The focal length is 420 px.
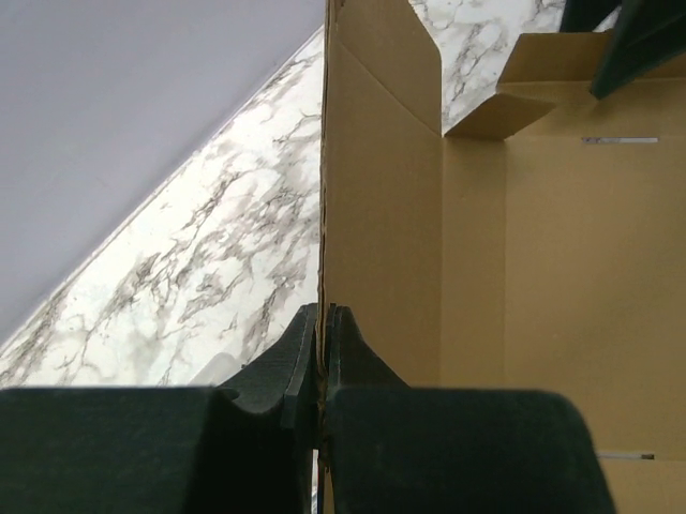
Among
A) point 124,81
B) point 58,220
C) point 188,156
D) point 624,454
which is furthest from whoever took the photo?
point 188,156

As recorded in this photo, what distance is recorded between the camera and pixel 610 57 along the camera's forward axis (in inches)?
10.88

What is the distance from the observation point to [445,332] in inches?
12.84

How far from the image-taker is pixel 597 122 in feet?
1.080

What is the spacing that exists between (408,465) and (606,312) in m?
0.353

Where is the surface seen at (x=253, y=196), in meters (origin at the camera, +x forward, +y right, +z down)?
(0.529, -0.117, -0.083)

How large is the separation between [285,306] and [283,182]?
16.1 cm

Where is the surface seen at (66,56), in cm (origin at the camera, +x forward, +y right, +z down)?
(41.2, -27.8, -20.5)

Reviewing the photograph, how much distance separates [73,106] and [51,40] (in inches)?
2.63

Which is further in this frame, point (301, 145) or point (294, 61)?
point (294, 61)

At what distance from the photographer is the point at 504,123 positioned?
31.9 centimetres

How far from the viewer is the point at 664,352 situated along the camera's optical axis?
315 mm

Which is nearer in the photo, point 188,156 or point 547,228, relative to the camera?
point 547,228

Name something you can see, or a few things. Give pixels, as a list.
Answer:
- cardboard (376,193)

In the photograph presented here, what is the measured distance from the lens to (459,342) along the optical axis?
327mm

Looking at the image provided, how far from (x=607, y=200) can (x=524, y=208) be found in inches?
2.48

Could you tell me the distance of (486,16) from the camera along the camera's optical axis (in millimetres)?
547

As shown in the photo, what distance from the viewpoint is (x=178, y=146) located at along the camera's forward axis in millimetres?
565
